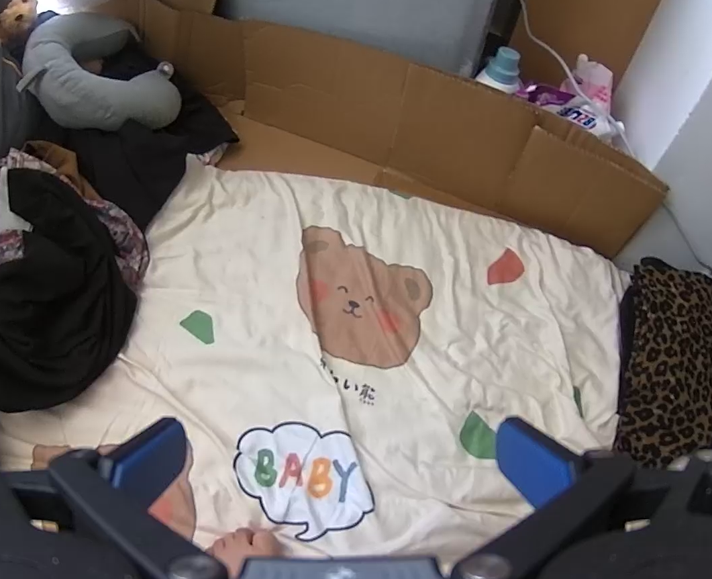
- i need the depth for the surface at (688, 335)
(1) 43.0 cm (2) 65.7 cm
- 2
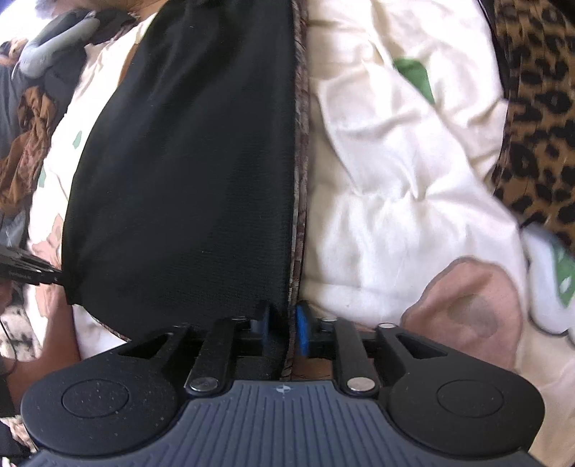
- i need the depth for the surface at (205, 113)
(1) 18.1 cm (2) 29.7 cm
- 1
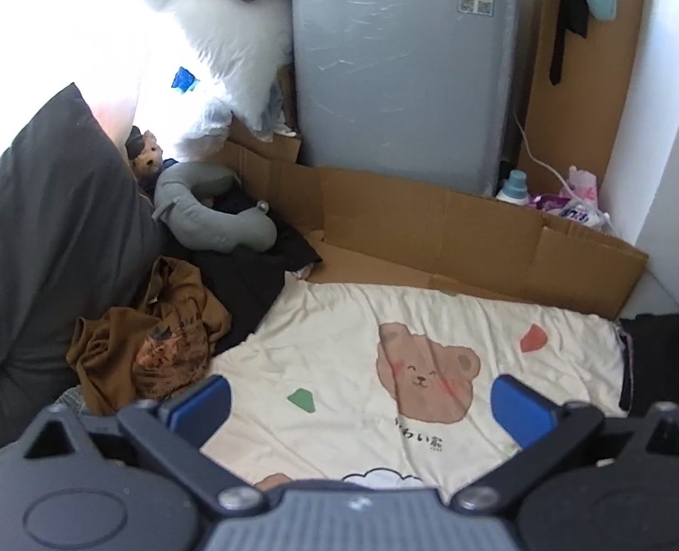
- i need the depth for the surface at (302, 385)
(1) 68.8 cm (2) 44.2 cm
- 1
